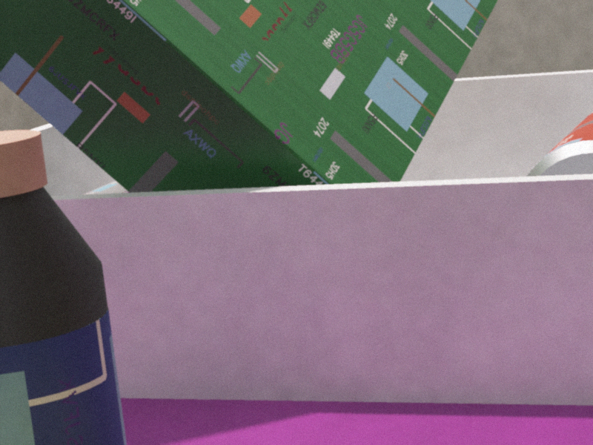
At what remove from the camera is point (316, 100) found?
21.25 inches

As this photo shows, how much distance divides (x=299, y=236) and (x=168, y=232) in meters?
0.049

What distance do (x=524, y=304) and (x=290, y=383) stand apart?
0.294ft

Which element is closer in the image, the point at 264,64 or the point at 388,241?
the point at 388,241

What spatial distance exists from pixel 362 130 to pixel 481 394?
11.2 cm

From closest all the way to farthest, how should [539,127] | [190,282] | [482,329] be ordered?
[482,329] < [190,282] < [539,127]

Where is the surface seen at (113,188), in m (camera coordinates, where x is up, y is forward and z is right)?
(0.017, 0.723, -0.090)

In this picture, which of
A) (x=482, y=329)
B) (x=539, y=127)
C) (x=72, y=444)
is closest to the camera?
(x=72, y=444)

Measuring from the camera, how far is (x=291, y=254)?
50.7cm

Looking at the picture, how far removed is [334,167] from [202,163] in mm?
48

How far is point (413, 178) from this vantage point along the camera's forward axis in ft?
2.604

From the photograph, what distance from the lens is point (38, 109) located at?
54.1cm

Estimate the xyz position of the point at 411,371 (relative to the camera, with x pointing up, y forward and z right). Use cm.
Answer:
(-5.1, 50.1, 3.9)

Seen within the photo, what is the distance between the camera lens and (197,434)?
495 mm

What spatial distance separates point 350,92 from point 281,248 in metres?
0.080

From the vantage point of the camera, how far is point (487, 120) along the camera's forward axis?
772mm

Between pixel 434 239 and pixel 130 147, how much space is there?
121 mm

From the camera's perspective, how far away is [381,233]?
49.4cm

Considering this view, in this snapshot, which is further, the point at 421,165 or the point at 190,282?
the point at 421,165

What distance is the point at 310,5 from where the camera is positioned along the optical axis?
1.879ft

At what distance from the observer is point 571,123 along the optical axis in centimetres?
75.8

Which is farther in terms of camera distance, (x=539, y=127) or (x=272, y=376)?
(x=539, y=127)

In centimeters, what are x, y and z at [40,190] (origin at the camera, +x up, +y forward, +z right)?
(0.8, 37.5, -6.5)
